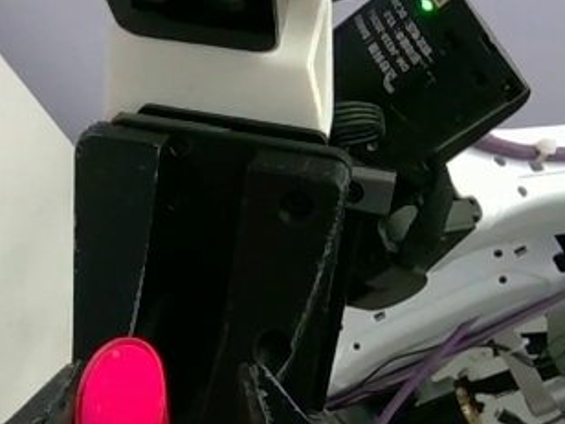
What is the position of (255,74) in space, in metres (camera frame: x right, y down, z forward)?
(-0.007, -0.034, 0.179)

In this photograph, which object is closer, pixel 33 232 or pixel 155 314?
pixel 155 314

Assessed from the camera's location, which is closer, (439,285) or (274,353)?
(274,353)

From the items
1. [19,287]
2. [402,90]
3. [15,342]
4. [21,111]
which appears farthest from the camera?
[21,111]

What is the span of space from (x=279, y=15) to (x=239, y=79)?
2.2 cm

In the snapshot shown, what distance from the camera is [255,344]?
0.162 metres

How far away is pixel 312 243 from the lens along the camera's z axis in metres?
0.161

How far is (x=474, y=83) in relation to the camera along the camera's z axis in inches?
9.17

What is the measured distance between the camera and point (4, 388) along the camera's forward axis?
1.489 ft

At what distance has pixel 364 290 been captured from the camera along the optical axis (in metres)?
0.299

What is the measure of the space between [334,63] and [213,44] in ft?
0.243

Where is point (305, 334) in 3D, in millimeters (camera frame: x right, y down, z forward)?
(5, 29, 166)

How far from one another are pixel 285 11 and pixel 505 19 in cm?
61.4

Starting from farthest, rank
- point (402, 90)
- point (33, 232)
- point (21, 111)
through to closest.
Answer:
point (21, 111), point (33, 232), point (402, 90)

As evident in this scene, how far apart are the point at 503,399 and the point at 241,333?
930mm

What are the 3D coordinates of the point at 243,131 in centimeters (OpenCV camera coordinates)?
(-1.0, -2.0, 18.3)

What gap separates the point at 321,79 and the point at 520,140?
9.29 inches

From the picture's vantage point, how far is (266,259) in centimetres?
16.2

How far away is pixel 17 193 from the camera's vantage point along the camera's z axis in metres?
0.590

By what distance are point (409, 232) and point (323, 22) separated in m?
0.144

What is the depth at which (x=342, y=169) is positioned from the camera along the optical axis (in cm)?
16.6

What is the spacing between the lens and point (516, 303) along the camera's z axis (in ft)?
1.652

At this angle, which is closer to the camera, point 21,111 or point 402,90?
point 402,90
